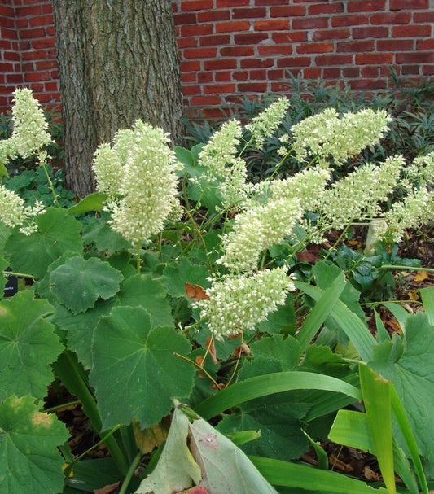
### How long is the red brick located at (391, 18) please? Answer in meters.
close to 0.20 m

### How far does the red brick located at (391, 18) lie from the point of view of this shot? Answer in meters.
Somewhere near 3.86 m.

